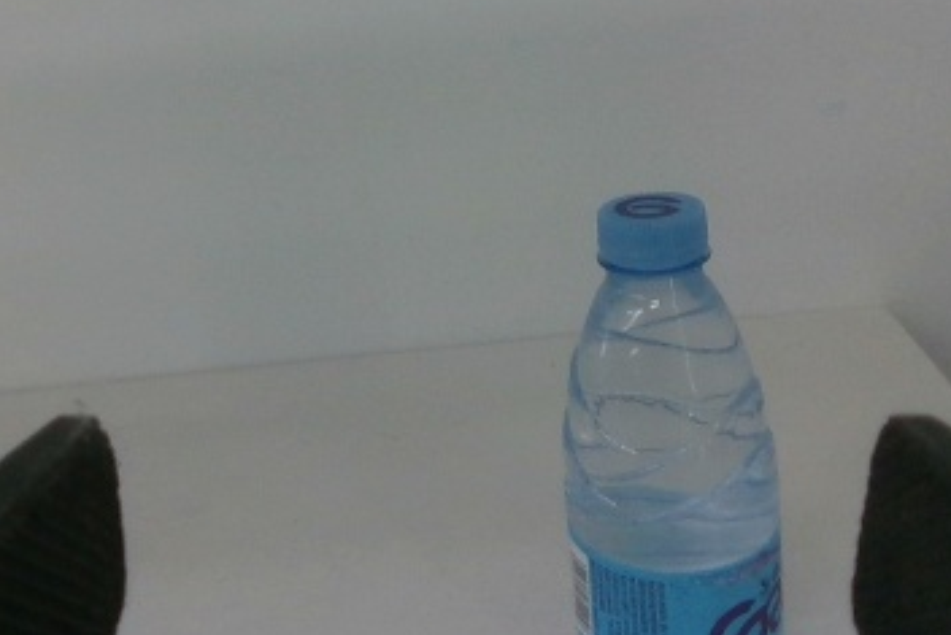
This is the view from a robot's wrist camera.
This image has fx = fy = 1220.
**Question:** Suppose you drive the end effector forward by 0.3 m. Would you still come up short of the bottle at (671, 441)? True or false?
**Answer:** false

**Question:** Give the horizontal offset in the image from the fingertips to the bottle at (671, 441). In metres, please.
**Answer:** 0.065 m right

